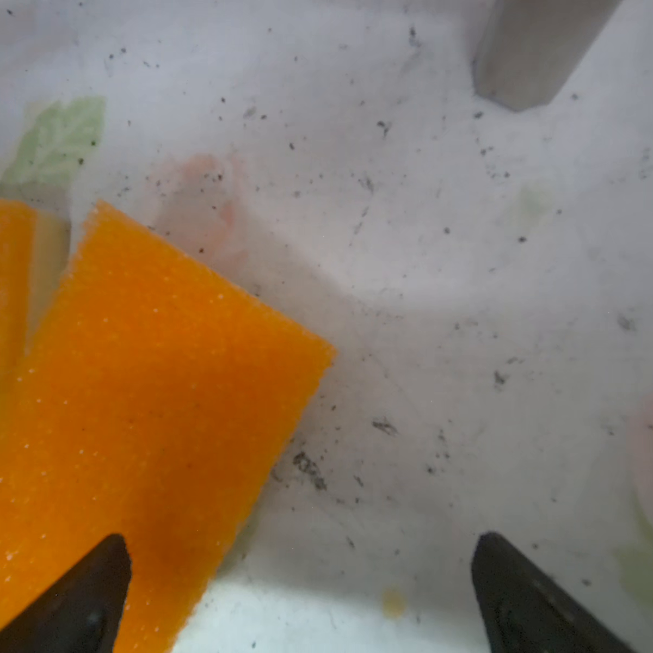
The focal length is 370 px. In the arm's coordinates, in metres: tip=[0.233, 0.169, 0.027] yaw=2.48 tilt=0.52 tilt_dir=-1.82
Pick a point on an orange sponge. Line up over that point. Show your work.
Orange sponge: pixel (168, 377)
Where the gripper would land: (313, 519)
Offset right in the image ≈ -0.035 m
Offset up in the image ≈ 0.042 m
Image right, in the arm's axes = (cos(yaw), sin(yaw)) = (cos(2.48), sin(2.48)) = (-0.789, 0.614)
Image up, in the arm's axes = (-sin(yaw), cos(yaw)) = (-0.614, -0.789)
Move = offset right × image right + offset up × image up = -0.035 × (-0.789, 0.614) + 0.042 × (-0.614, -0.789) = (0.002, -0.055) m
New position = tip + move = (0.233, 0.169) + (0.002, -0.055) = (0.235, 0.114) m
Distance to move = √(0.002² + (-0.055)²) = 0.055 m
Lined up before moving (within 0.02 m)? 0.055 ≥ 0.02, so no
